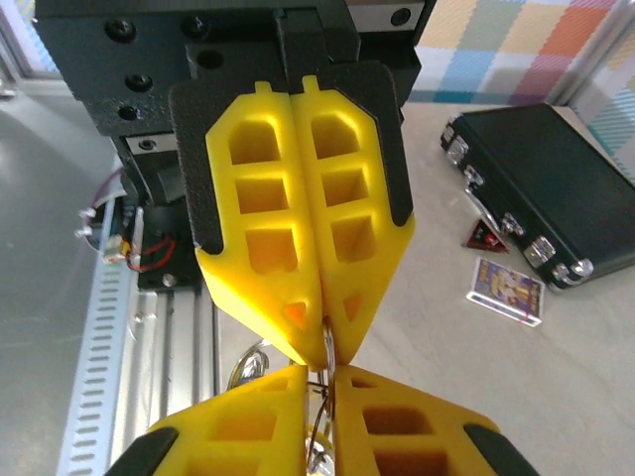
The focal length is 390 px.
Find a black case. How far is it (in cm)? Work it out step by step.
Pixel: (541, 183)
Edges: (476, 112), (620, 268)
Size in the image = sqrt((620 - 476)^2 + (268 - 112)^2) = 212 px
Real size ≈ 29.6 cm
Distance = focal length * real size / size in the image = 390 * 29.6 / 212 = 54.5 cm
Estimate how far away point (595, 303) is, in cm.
51.2
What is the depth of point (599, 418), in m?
0.424
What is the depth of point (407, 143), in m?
0.649
